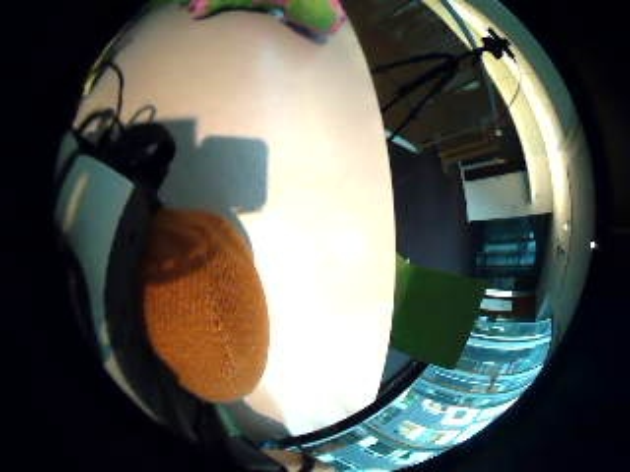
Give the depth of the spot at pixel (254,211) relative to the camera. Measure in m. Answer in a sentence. The spot at pixel (254,211) is at a depth of 0.069 m.
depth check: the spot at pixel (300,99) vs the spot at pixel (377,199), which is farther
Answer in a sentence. In terms of distance to the camera, between the spot at pixel (300,99) and the spot at pixel (377,199) the larger belongs to the spot at pixel (377,199).
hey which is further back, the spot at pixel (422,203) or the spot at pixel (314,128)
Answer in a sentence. When the spot at pixel (422,203) and the spot at pixel (314,128) are compared by camera distance, the farther is the spot at pixel (422,203).
